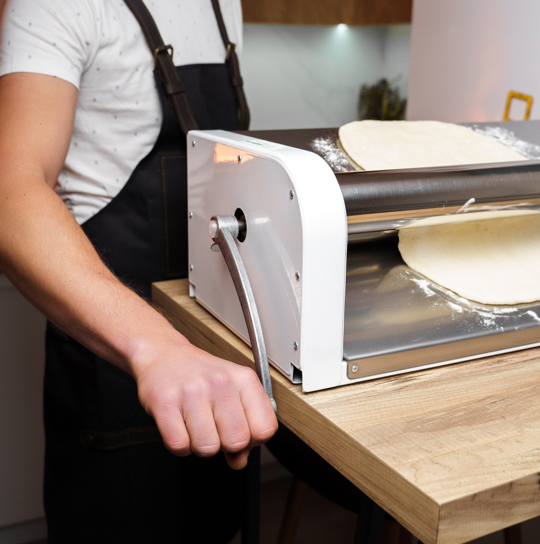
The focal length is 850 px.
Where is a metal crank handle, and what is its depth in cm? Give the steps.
Pixel: (244, 292)
Edges: (219, 215), (276, 413)
Size in pixels = √((276 − 219)² + (413 − 215)²) = 206 px
True size ≈ 16.8 cm
Distance from the camera = focal length × true size / size in pixels = 850 × 16.8 / 206 = 69.3 cm
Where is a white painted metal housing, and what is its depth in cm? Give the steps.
Pixel: (272, 248)
Edges: (229, 133), (327, 387)
Size in pixels = √((327 − 229)² + (387 − 133)²) = 272 px
True size ≈ 21.8 cm
Distance from the camera = focal length × true size / size in pixels = 850 × 21.8 / 272 = 68.1 cm
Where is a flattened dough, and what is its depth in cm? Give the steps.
Pixel: (419, 144)
Edges: (341, 141), (525, 158)
Size in pixels = √((525 − 341)² + (158 − 141)²) = 185 px
True size ≈ 18.9 cm
Distance from the camera = focal length × true size / size in pixels = 850 × 18.9 / 185 = 86.8 cm
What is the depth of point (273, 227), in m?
0.680
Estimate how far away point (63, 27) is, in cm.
86.3
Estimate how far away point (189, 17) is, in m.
1.016
